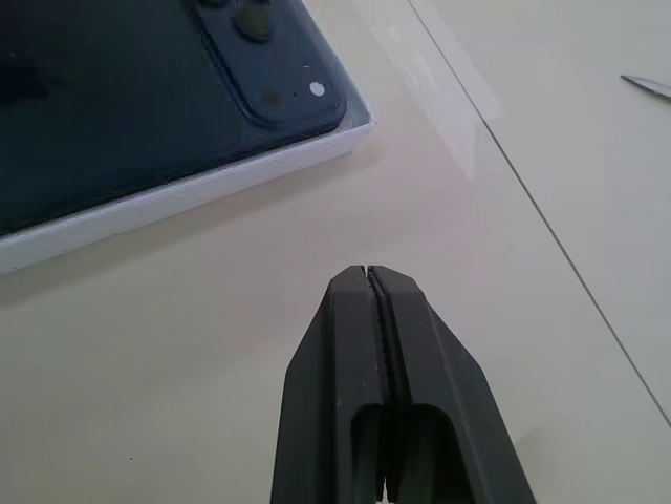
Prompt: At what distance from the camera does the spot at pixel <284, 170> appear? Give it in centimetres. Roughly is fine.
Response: 17 centimetres.

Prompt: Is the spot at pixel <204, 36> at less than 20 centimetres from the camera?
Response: Yes.

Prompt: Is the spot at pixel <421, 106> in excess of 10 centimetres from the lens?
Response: Yes.

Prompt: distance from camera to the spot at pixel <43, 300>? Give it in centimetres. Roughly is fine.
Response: 12 centimetres.

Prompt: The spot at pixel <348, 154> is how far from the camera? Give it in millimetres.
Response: 190 millimetres.

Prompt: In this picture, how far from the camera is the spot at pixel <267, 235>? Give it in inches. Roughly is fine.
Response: 6 inches.

